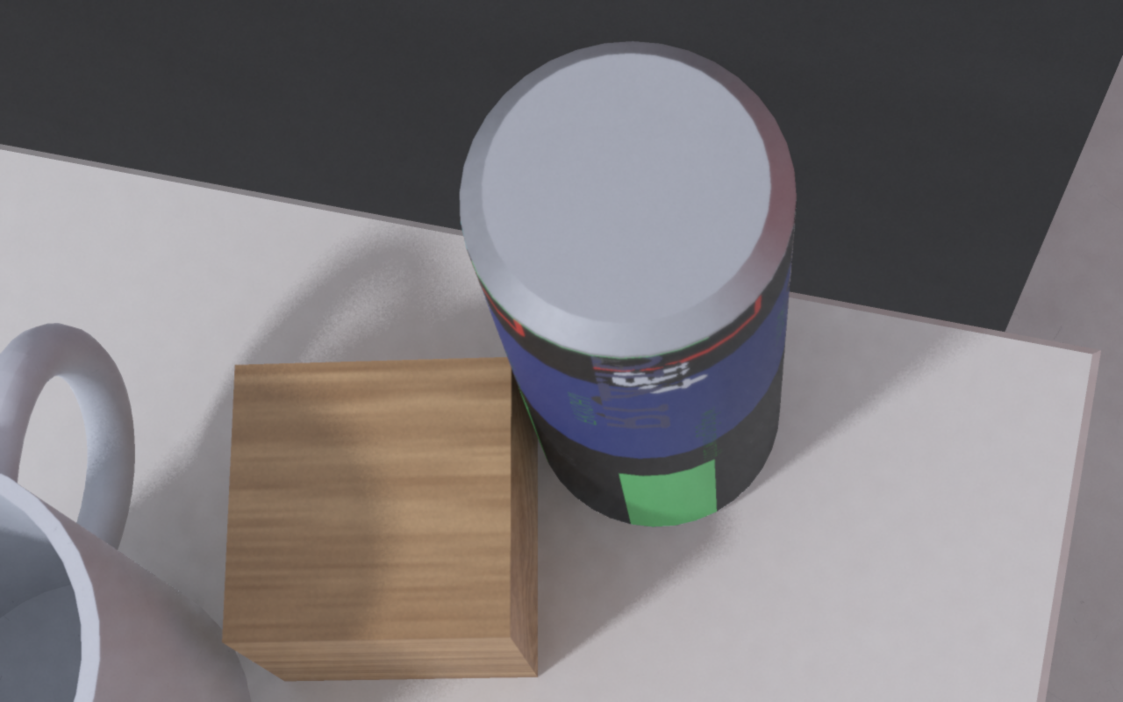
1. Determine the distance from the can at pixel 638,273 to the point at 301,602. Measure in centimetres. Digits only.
11.0
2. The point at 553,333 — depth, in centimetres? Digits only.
30.7
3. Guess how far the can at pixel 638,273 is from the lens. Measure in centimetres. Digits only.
30.5
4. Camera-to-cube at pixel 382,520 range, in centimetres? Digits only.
37.9
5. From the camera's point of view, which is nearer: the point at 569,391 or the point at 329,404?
point at 569,391
